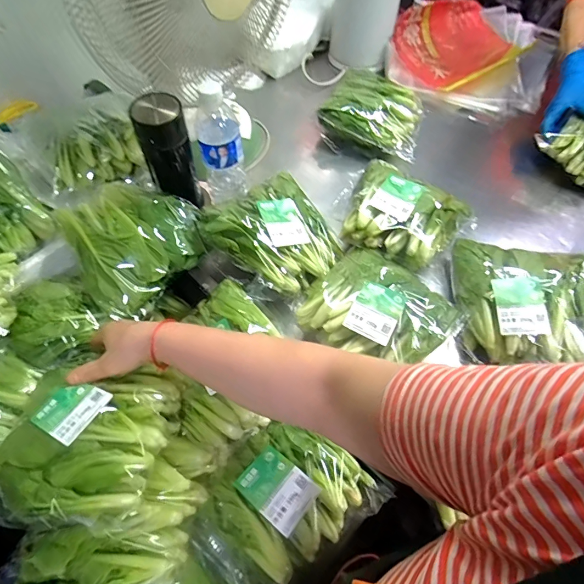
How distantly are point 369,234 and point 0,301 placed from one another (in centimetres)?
49.2

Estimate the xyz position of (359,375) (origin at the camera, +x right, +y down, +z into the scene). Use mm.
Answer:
(59, 72, 345)

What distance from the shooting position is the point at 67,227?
53.9 cm

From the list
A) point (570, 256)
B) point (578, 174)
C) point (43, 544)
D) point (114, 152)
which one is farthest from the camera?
point (578, 174)

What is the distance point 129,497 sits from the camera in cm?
37.7

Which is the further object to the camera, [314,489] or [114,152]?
[114,152]

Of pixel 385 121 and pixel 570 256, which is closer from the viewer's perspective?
pixel 570 256

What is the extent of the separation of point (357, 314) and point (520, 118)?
65.1cm

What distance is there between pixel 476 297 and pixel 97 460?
0.502 metres

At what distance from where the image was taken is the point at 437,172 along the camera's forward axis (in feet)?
2.540

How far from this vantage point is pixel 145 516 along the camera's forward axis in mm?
387

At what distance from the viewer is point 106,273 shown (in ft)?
1.721

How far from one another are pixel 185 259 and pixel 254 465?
0.292 m

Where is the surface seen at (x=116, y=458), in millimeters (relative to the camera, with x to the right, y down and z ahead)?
(-171, 162, 388)

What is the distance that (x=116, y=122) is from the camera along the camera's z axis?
0.635 meters

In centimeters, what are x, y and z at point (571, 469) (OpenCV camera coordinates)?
(12.0, 7.6, 17.1)

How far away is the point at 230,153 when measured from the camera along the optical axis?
22.28 inches

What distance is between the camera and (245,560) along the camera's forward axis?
41.4 cm

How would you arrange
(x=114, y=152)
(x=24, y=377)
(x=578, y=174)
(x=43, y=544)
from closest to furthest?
(x=43, y=544) < (x=24, y=377) < (x=114, y=152) < (x=578, y=174)

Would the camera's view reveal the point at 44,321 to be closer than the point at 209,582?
No

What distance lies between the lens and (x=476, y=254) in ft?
1.908

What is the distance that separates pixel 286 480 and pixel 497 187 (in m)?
0.704

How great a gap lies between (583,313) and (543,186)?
0.333m
